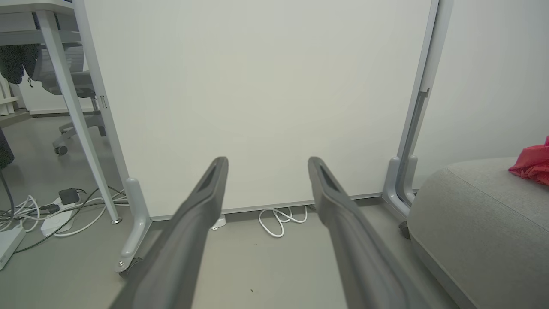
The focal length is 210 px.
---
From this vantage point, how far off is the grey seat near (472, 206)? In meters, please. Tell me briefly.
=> Looks like 0.450 m.
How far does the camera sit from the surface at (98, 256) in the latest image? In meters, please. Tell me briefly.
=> The camera is 0.691 m from the surface at (98, 256) in the latest image.
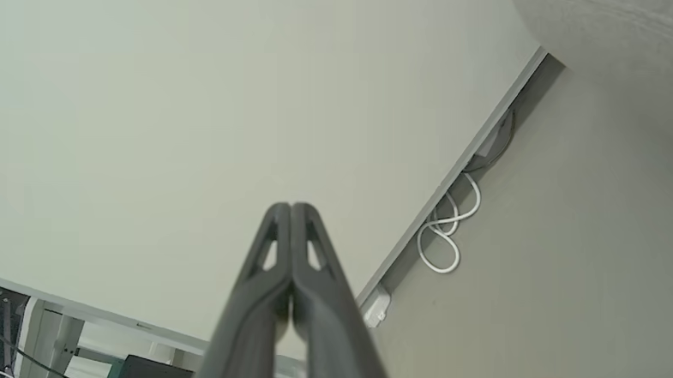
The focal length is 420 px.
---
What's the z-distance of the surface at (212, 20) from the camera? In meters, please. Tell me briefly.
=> 0.646 m or so.
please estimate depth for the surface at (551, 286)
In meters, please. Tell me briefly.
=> 0.645 m from the camera.
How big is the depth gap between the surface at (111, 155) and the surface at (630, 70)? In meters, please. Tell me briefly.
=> It's 0.432 m deeper.
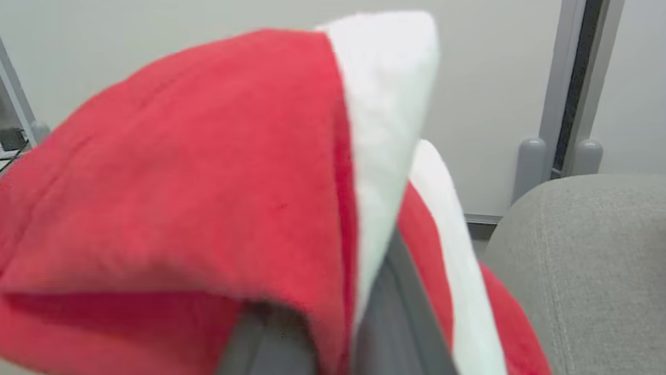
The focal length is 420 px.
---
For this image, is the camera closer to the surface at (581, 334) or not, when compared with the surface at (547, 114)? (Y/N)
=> Y.
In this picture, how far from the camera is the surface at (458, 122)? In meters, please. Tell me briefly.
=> Somewhere near 0.673 m.
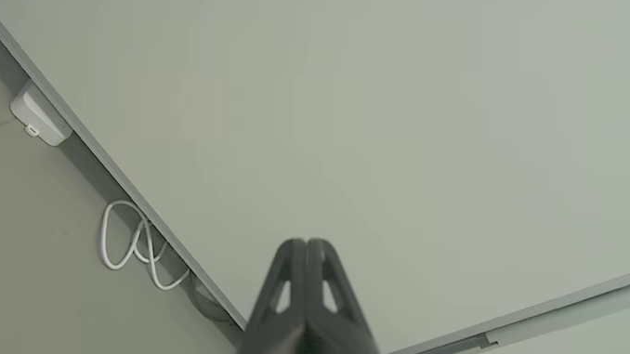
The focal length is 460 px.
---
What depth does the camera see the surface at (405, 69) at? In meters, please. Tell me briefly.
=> About 0.680 m from the camera.
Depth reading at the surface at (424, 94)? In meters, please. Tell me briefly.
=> I'd say 0.693 m.
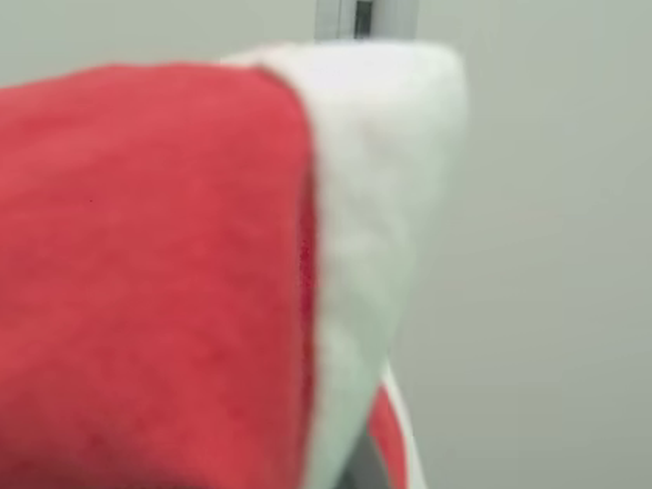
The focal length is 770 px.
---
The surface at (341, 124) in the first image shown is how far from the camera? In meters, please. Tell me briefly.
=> 0.734 m, roughly.
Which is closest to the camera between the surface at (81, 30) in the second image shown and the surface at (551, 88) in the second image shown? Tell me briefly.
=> The surface at (81, 30) in the second image shown, by the look of it.
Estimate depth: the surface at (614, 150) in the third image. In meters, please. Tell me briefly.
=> Close to 0.650 m.
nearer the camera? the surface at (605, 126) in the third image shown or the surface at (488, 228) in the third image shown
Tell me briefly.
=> The surface at (605, 126) in the third image shown is nearer the lens.
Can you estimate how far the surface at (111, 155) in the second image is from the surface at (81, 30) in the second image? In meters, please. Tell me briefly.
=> Around 0.218 m.
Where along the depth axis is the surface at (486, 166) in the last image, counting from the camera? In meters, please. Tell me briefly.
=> It's about 0.663 m away.
